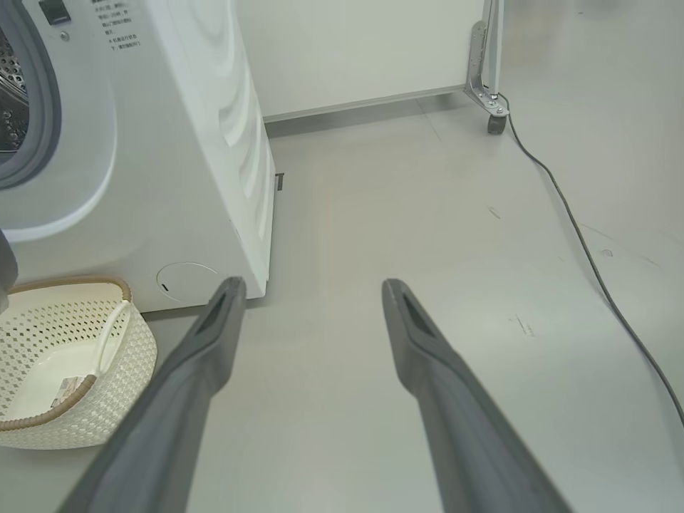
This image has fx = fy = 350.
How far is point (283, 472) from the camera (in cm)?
44.1
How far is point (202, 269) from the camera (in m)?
0.55
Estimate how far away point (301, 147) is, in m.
1.03
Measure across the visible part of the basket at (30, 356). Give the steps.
Real span ≈ 24.4 cm
Opposite edges: (30, 284), (30, 448)
Apparent span = 448 − 284 = 164 px
